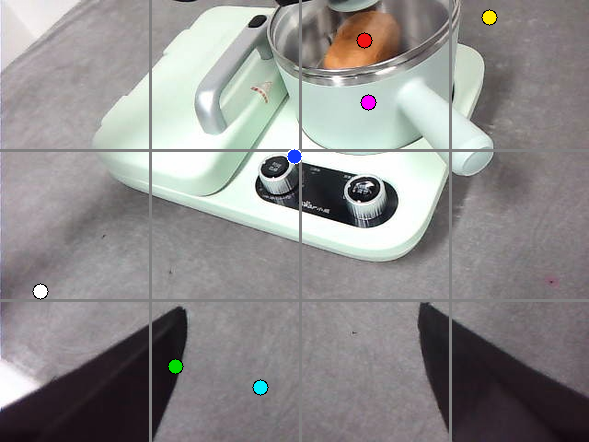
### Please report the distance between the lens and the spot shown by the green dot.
11 cm

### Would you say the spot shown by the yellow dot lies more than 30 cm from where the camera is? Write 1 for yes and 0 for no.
1

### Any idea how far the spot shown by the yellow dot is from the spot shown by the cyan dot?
50 cm

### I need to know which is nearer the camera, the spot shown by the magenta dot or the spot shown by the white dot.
the spot shown by the magenta dot

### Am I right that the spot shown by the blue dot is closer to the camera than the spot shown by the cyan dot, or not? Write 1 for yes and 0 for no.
0

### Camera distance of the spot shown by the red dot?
34 cm

